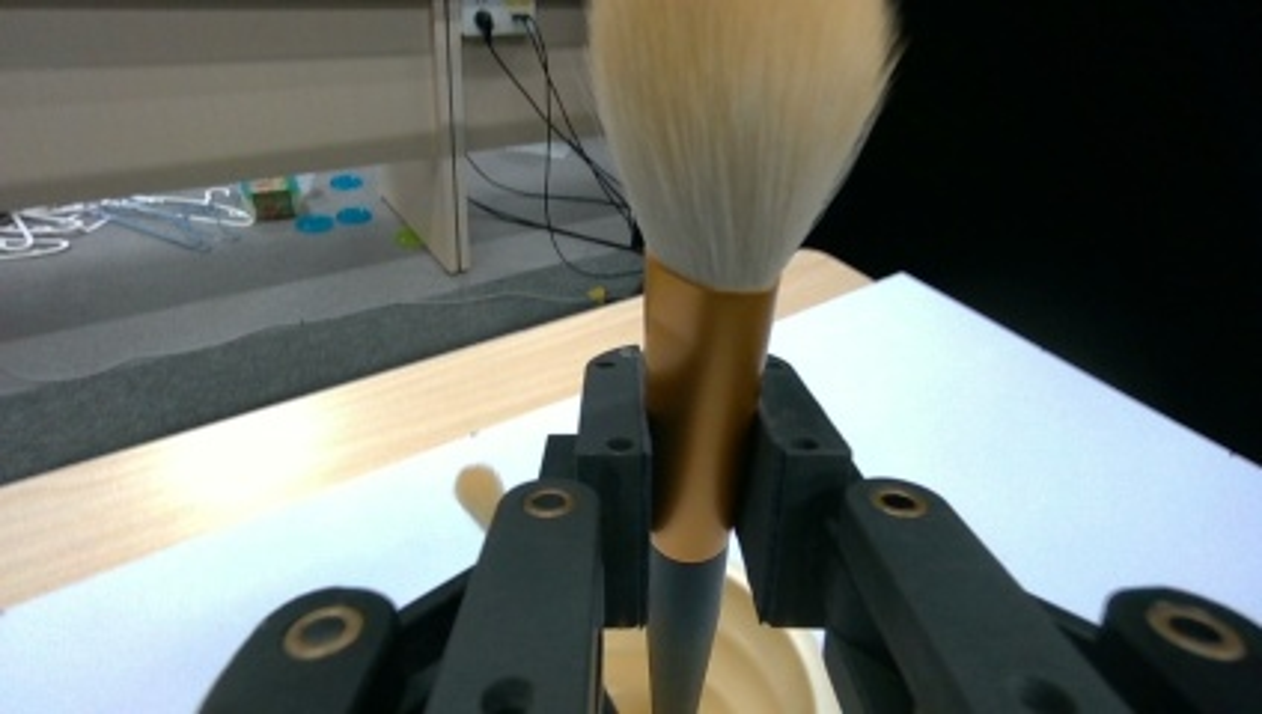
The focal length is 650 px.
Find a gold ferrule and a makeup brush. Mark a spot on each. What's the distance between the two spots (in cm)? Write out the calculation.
Gold ferrule: at (706, 325), depth ≈ 7.9 cm
Makeup brush: at (739, 81), depth ≈ 6.3 cm
Difference in the image plane ≈ 2.3 cm
Depth difference = 7.9 − 6.3 = 1.6 cm
Straight-line distance = √(difference in the image plane² + depth difference²) = √(2.3² + 1.6²) = 2.8 cm
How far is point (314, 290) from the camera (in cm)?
156.0
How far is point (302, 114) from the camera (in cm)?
127.1
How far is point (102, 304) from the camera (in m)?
1.41
